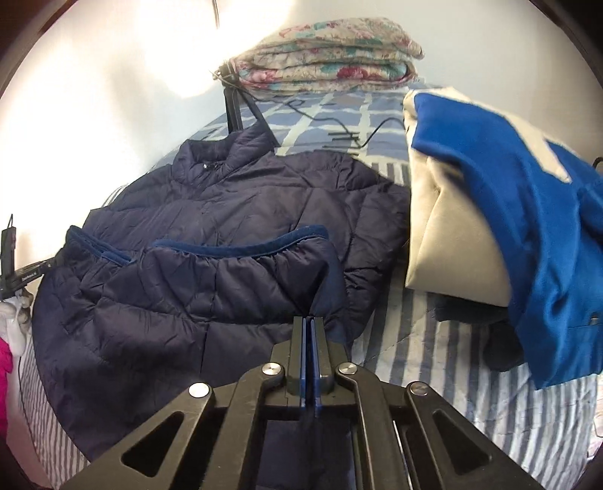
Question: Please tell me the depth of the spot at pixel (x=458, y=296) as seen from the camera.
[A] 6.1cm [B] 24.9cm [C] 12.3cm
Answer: [C]

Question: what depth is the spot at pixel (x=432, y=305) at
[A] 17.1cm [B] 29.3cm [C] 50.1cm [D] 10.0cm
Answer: [A]

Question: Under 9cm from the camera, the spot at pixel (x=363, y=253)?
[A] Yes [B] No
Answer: [B]

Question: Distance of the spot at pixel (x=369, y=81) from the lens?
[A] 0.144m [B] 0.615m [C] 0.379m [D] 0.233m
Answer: [B]

